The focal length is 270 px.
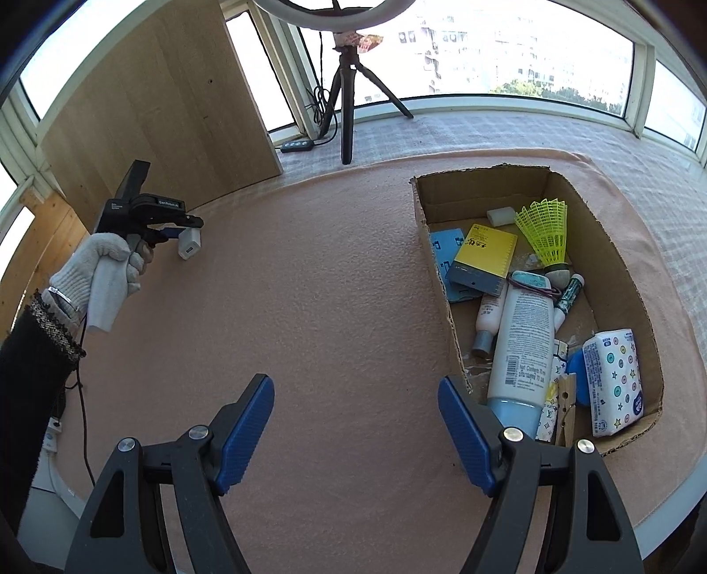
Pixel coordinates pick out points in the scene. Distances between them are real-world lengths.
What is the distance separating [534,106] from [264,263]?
646mm

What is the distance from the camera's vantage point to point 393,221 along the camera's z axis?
0.977ft

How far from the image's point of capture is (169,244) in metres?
0.407

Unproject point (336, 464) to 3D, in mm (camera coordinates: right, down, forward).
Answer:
(-14, 127, 193)

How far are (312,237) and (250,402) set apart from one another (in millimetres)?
253

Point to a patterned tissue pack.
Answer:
(614,382)

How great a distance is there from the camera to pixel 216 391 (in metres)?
0.248

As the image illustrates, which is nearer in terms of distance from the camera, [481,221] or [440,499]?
[440,499]

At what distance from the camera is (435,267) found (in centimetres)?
18.7

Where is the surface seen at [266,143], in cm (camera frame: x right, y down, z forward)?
(-14.2, -26.1, 36.6)

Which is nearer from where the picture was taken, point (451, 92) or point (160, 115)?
point (160, 115)

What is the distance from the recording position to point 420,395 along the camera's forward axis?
0.674 feet

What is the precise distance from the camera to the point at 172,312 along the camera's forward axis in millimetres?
318

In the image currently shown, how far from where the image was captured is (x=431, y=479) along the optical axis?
17.1 cm

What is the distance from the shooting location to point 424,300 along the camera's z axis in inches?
9.58

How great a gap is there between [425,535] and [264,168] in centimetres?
52.1

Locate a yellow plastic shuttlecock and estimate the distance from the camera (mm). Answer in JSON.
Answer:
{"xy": [546, 232], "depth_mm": 198}

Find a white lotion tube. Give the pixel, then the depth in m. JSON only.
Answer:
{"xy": [524, 336], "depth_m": 0.171}

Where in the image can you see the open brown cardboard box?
(619,274)

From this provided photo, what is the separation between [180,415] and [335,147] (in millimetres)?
465

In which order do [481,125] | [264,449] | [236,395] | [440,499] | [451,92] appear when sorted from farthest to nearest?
[451,92], [481,125], [236,395], [264,449], [440,499]
